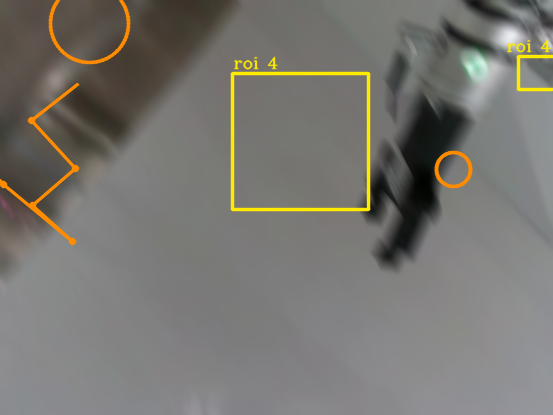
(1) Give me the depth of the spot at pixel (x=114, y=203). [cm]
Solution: 47.7 cm
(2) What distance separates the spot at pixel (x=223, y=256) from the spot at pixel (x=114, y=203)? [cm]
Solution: 11.0 cm
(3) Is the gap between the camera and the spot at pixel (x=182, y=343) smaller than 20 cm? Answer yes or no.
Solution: no
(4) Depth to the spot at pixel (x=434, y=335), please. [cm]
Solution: 56.2 cm
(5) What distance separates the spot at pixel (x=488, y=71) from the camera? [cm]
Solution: 30.1 cm
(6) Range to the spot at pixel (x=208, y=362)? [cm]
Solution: 46.3 cm
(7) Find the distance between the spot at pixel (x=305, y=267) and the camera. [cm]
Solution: 52.4 cm
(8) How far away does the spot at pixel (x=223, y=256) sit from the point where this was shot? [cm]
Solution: 49.7 cm
